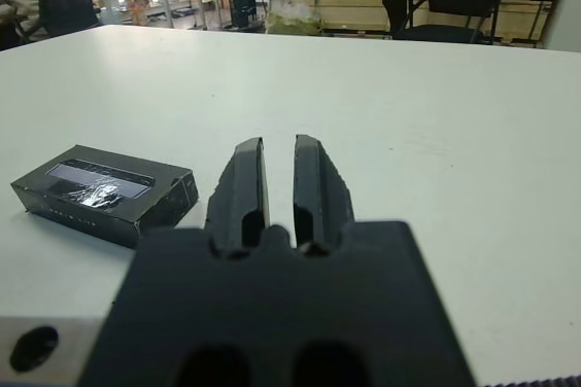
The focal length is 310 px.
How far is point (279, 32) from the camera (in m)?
2.614
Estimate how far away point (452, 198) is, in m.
0.212
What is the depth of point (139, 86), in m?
0.439
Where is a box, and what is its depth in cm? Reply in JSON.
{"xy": [113, 197], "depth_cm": 19.5}
